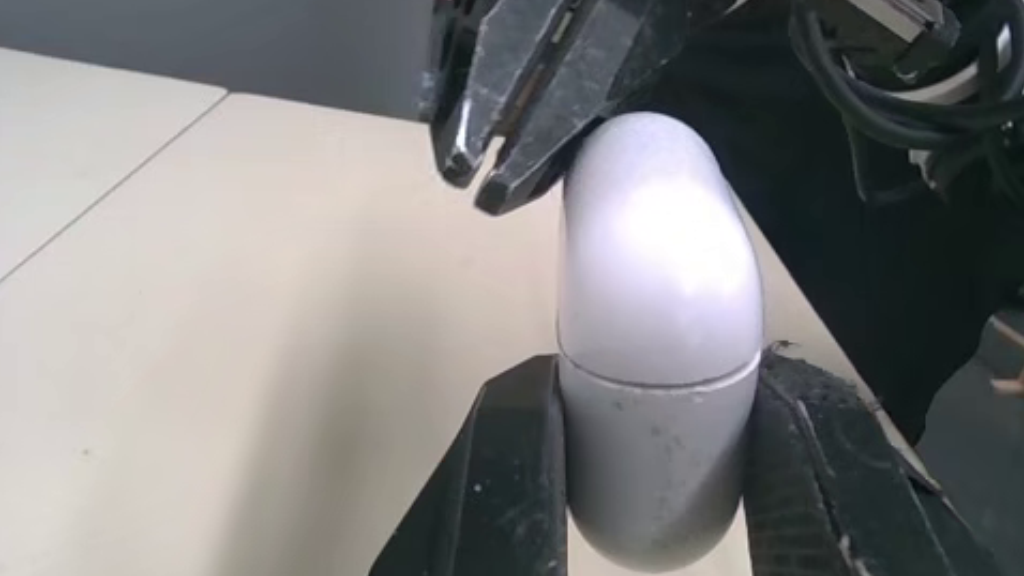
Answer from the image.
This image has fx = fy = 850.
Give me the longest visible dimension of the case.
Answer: 2 inches.
